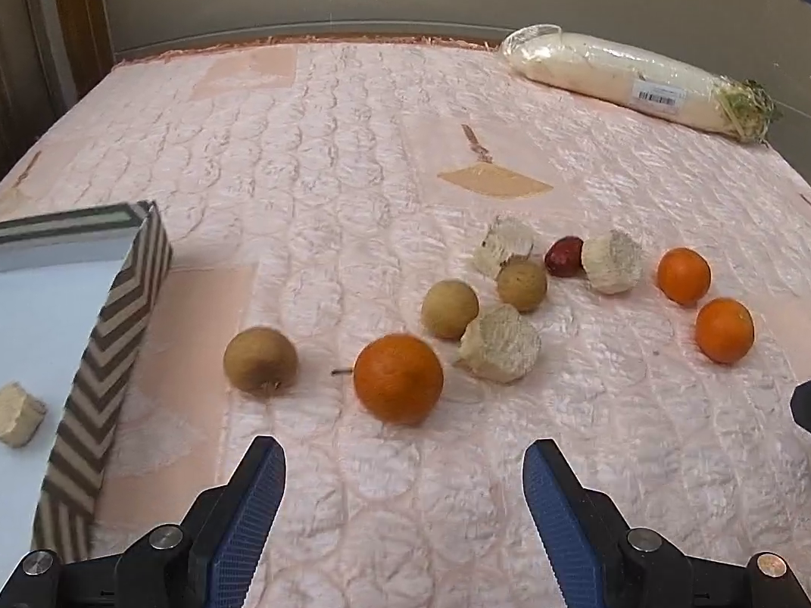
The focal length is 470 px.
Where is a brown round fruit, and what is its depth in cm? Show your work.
Pixel: (258, 359)
Opposite edges: (244, 331), (275, 392)
Span in pixels = √((275 - 244)² + (392 - 331)²) = 68 px
Actual span ≈ 2.6 cm
Depth = focal length · actual span / span in pixels = 470 · 2.6 / 68 = 18.0 cm
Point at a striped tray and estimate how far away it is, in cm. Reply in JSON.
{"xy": [73, 475], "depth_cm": 12.6}
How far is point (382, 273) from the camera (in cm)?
22.5
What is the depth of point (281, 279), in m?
0.22
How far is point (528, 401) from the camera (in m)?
0.18
